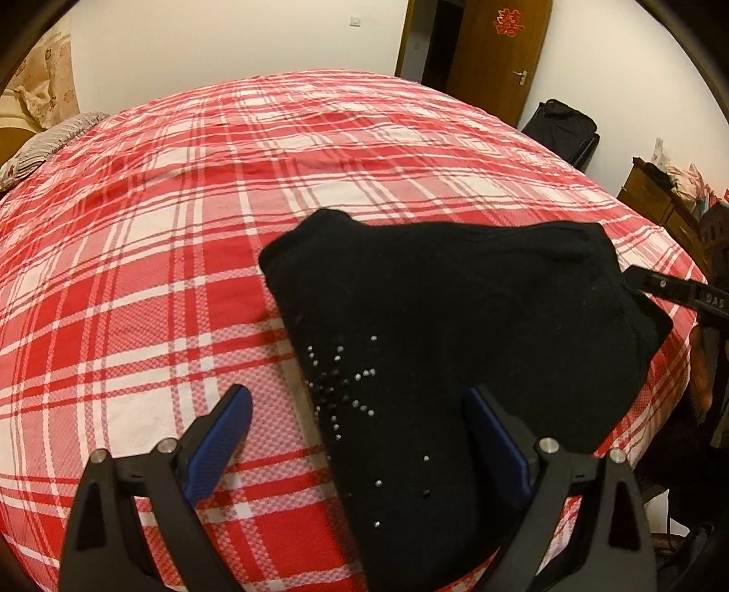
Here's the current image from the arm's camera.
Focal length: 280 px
Locate the black pants with one point. If it isn't there, say 'null'.
x=456, y=328
Can you tell if the point at x=171, y=503 is closer to the camera than the point at x=369, y=479?
Yep.
I'd like the distance from the camera to the red plaid bedspread at x=160, y=255. If it isn't there, say 'null'.
15.7 centimeters.
